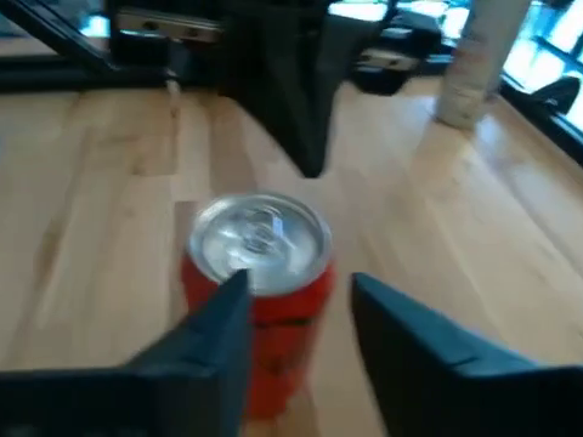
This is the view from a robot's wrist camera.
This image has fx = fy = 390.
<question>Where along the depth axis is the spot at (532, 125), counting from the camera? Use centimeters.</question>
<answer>47.5</answer>
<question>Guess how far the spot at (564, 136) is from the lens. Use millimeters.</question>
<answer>441</answer>
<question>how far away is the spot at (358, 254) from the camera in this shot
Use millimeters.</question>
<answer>318</answer>
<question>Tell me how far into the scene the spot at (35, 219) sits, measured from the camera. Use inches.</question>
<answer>12.7</answer>
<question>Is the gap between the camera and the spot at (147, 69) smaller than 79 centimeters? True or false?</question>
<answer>true</answer>
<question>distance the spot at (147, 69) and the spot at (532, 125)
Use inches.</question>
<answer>18.5</answer>
